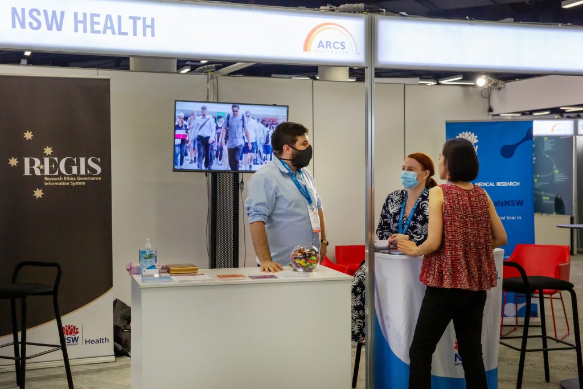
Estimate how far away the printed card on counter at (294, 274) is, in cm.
302.7
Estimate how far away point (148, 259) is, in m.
3.004
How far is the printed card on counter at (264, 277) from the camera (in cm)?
299.0
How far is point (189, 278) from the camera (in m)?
2.906
